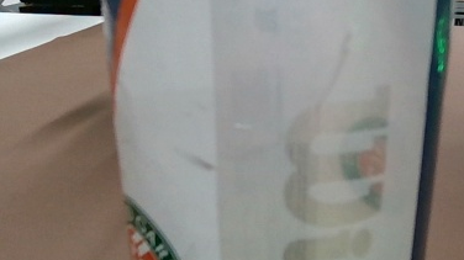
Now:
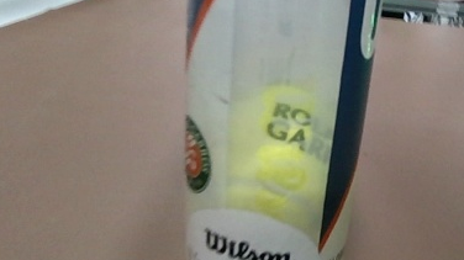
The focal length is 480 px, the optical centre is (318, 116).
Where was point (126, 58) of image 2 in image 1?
hidden
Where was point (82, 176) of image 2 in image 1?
[51, 238]
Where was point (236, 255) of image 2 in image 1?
out of view
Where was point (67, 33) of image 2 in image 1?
[71, 62]
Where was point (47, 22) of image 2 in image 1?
[52, 51]
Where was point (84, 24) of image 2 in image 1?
[91, 50]
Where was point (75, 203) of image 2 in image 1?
out of view
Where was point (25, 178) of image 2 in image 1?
out of view
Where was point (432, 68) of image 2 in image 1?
out of view
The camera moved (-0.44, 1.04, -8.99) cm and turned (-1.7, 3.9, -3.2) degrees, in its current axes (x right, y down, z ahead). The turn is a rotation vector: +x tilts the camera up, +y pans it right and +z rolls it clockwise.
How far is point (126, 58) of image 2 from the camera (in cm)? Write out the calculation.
In image 1: hidden, so can't triangulate
Depth by eye ≈ 68.7 cm
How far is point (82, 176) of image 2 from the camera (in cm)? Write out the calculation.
In image 1: (51, 238)
Lens distortion: small
With the camera's turn undone = (51, 238) rotated by (1.7, -3.9, 3.2) degrees = (2, 211)
Disparity in x = 2 − 82 = -80 px
Pixels from centre = 2 − 318 = -316 px
Depth = (focal length × move right − pixels from centre × move ahead) ÷ disparity = (480 × (-0.44) − (-316) × (-8.99)) ÷ (-80) = (-211.2 − 2840.84) ÷ (-80) = -3052.04 ÷ (-80) = 38.2 cm
